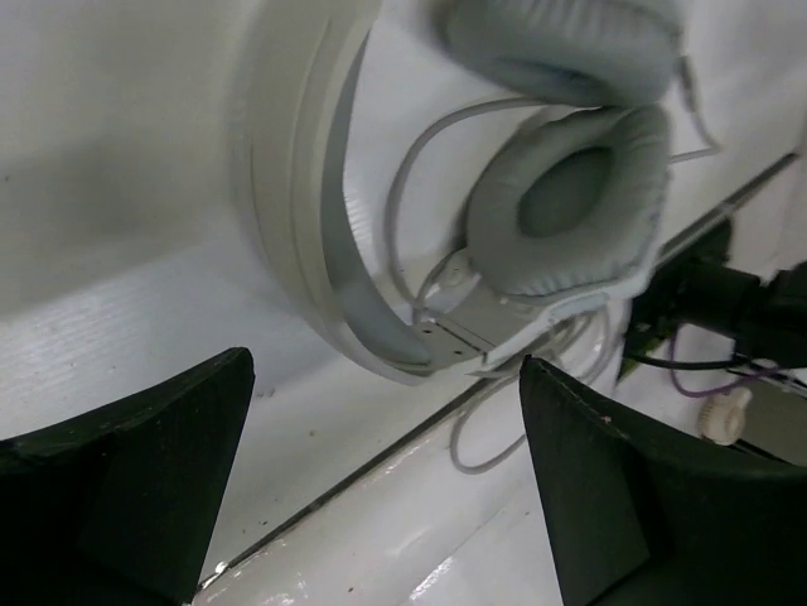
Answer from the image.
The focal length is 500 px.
Input: On the screen, to get to the earcup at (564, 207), which vertical direction does the ear cup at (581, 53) need to take?
Output: Down
Input: Which horizontal direction in the frame should the gripper slide to get away from the earcup?
Output: Left
Input: Keeping the gripper fixed, which way in the image must the ear cup be moved to line up with it: left or right?
Output: Left
